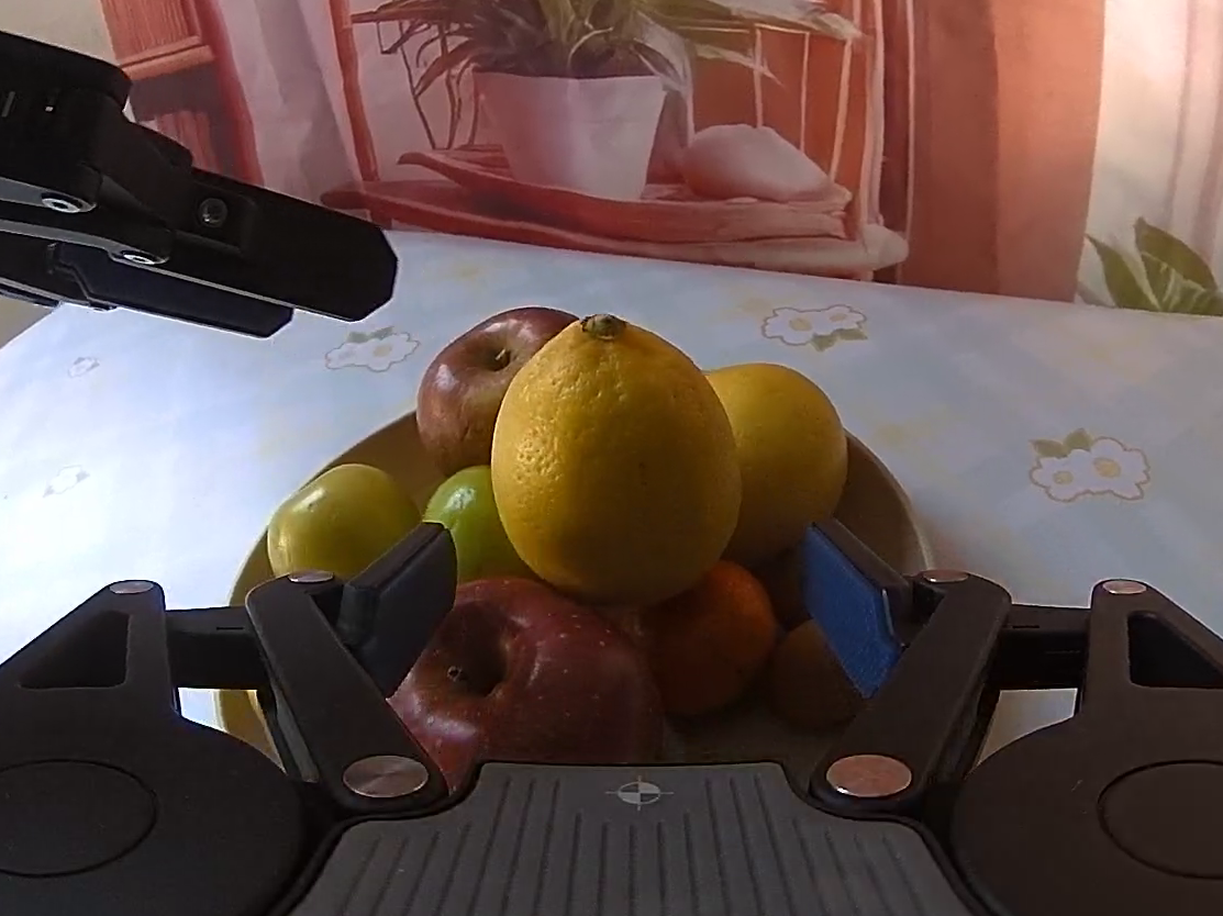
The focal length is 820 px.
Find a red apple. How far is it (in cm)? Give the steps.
Location: (462, 387)
Endpoints: (431, 458), (523, 307)
Span in pixels = sqrt((523 - 431)**2 + (458 - 307)**2) = 177 px
Physical span ~ 5.4 cm
Depth = focal length * physical span / span in pixels = 820 * 5.4 / 177 = 25.0 cm
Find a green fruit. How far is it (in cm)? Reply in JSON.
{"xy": [352, 510], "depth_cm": 21.1}
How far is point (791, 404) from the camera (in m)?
0.211
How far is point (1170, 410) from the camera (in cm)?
26.3
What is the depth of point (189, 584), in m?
0.251
